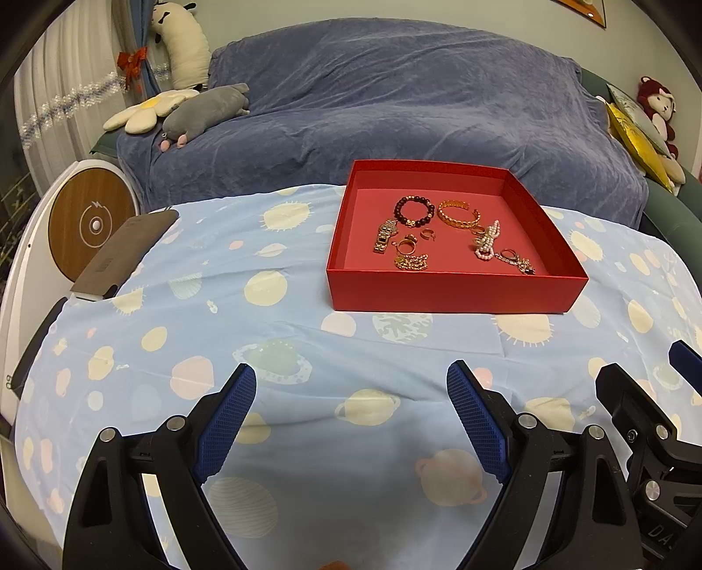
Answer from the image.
The estimated depth of the blue-grey cover at column 386, row 101 from the camera is 34.3 inches.
Of point column 558, row 398 and the brown flat case at column 125, row 254, the one farther from the camera is the brown flat case at column 125, row 254.
The segment joining the red open box at column 452, row 292 and the blue-grey cover at column 386, row 101 has a length of 39.8 inches.
The camera depth at the red open box at column 452, row 292 is 8.3 inches.
In this photo, of point column 564, row 348 and point column 458, row 212, the more distant one is point column 458, row 212.
From the viewpoint of this photo, the gold watch at column 385, row 236 is 11.7 inches away.
Of point column 263, row 96 and point column 263, row 133, the camera is closer to point column 263, row 133.
